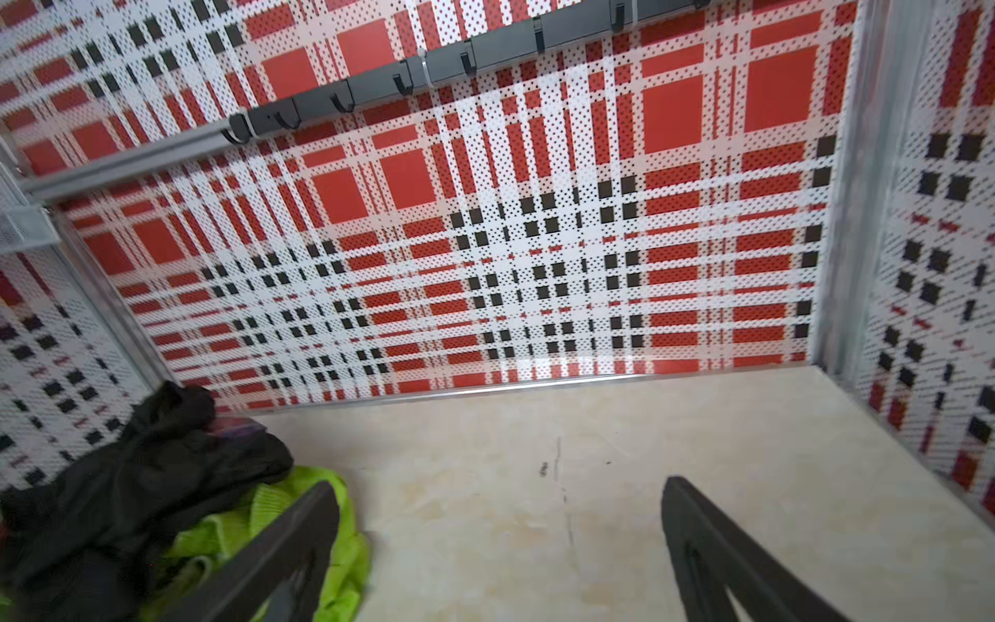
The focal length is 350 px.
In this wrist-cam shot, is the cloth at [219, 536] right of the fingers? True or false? False
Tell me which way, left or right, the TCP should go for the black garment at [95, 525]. Left
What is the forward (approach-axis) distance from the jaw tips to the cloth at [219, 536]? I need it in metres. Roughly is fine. 0.13 metres
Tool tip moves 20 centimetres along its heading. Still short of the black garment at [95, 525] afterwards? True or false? False
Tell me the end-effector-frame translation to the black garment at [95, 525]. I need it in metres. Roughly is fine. Left: 0.32 metres, down: 0.19 metres, forward: 0.12 metres
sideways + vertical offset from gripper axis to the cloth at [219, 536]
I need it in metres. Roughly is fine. Left: 0.25 metres, down: 0.23 metres
